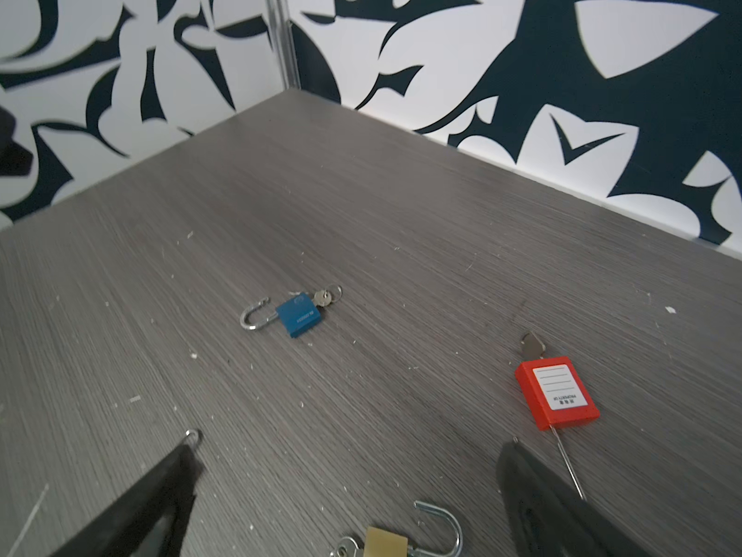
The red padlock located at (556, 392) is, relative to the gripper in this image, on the right.
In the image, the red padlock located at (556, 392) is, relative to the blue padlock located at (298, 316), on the right.
